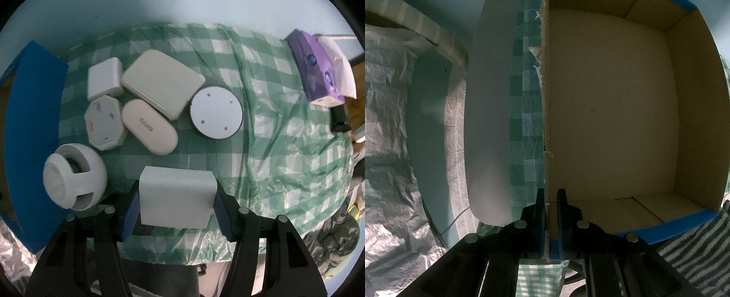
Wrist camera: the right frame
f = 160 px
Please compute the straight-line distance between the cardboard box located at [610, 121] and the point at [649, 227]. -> 0.133 m
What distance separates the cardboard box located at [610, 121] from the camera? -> 0.189 m
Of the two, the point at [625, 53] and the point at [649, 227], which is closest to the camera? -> The point at [649, 227]
